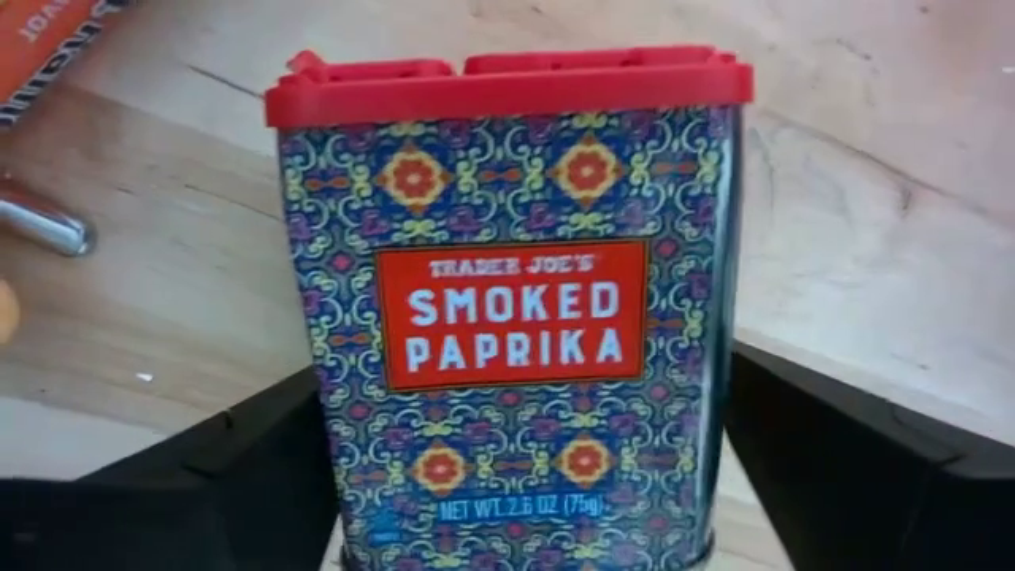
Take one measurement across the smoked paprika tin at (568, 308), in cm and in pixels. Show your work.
Actual size ≈ 5.7 cm
Edge pixels: (303, 308), (731, 308)
Apparent size = 731 - 303 = 428 px
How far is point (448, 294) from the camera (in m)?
0.067
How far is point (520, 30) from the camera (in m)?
0.104
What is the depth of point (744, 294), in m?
0.120
